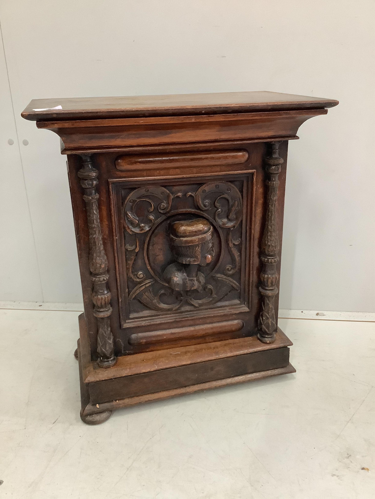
- depth from camera for the bun foot at (96,417)
Answer in a sentence.
- The bun foot at (96,417) lies at roughly 1.57 m from the camera.
- What's the physical length of the wooden cabinet? Answer in a sentence.
- At its longest, the wooden cabinet measures roughly 0.77 m.
- Guess the length of the wooden moulding at (178,128). Answer in a sentence.
- From one end to the other, the wooden moulding at (178,128) is roughly 0.67 m.
- Can you estimate how long the bun foot at (96,417) is? Answer in a sentence.
- Measured along its longest side, the bun foot at (96,417) is about 0.07 m.
- Camera distance of the wooden moulding at (178,128)? Answer in a sentence.
- The distance from the camera to the wooden moulding at (178,128) is 1.42 m.
- In this picture, how far from the camera is the wooden cabinet? Answer in a sentence.
- Measured from the camera, the wooden cabinet is 1.51 m away.
